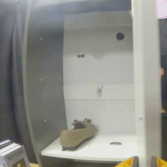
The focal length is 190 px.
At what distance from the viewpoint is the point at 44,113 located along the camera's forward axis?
2.217 ft

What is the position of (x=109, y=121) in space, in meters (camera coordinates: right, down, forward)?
(0.109, 0.193, 0.811)

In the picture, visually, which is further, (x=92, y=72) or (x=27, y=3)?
(x=27, y=3)

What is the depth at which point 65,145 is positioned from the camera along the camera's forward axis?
1.937 feet

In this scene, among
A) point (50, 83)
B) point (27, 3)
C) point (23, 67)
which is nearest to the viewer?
point (23, 67)

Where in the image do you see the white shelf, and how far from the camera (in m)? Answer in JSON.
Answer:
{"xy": [97, 151], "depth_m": 0.596}

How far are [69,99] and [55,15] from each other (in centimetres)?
42.6

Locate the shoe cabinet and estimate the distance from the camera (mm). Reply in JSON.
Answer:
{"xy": [44, 99], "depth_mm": 688}

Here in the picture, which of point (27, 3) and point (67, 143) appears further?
point (27, 3)

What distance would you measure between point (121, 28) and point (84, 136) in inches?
20.98

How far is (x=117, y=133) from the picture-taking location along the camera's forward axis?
0.772 metres

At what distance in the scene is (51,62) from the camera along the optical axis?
749 mm

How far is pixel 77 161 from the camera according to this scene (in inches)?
34.08

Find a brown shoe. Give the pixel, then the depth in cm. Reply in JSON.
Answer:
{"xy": [77, 135], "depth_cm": 63.5}

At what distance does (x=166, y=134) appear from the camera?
32.62 inches

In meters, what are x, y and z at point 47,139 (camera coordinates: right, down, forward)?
(-0.146, 0.232, 0.671)

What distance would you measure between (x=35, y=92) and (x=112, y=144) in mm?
344

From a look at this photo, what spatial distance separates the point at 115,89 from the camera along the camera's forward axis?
0.793 meters

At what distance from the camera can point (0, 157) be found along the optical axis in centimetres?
71.8

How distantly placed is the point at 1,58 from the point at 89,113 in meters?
0.826
